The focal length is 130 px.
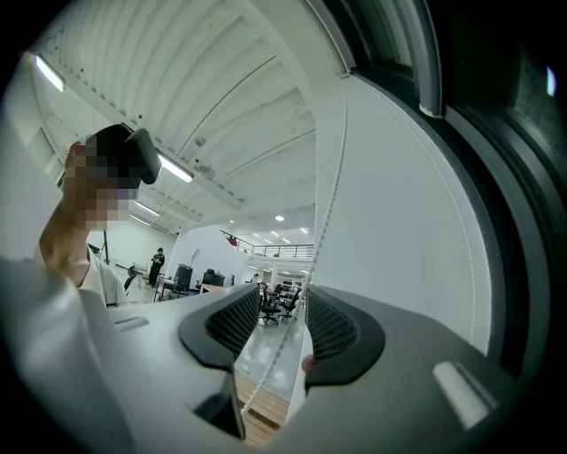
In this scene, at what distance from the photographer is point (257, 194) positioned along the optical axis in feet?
6.95

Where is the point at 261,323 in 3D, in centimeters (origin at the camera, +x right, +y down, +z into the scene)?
(-53.2, 249.8, 275.1)

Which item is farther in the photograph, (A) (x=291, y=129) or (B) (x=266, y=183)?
(B) (x=266, y=183)

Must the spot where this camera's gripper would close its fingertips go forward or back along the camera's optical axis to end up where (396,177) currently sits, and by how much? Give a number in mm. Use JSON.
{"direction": "forward", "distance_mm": 49}

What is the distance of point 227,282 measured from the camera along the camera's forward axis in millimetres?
4249

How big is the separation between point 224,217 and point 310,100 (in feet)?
7.84

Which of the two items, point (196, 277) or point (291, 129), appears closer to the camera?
point (291, 129)

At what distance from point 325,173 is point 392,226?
152 millimetres

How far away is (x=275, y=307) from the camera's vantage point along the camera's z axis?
10.370 feet

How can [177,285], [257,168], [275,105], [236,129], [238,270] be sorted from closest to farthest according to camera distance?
[275,105] < [236,129] < [257,168] < [177,285] < [238,270]

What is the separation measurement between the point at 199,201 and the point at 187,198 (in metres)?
0.29

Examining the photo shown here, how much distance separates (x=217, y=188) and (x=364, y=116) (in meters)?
2.15

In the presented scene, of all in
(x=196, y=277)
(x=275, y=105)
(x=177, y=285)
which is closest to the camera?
(x=275, y=105)

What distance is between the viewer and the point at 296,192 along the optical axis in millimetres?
1780

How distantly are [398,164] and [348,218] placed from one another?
0.12 metres

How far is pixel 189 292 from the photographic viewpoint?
3408 millimetres

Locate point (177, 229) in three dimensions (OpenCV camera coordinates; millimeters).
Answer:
(-3545, 293, 3768)

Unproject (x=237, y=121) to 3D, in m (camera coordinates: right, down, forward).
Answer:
(-0.434, -0.943, 1.056)

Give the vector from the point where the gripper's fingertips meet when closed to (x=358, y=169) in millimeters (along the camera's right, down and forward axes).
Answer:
(133, -138, 93)

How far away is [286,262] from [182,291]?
11.215 ft

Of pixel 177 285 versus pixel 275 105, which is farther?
pixel 177 285

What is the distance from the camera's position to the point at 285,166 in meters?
1.51

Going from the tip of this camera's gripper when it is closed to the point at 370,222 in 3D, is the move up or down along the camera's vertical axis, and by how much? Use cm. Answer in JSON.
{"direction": "up", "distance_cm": 5.1}

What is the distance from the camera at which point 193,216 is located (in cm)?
304.4

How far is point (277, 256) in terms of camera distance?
4478 mm

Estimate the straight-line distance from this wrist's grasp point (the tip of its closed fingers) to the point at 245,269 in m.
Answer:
5.02

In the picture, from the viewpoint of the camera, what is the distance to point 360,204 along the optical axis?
6.94 inches
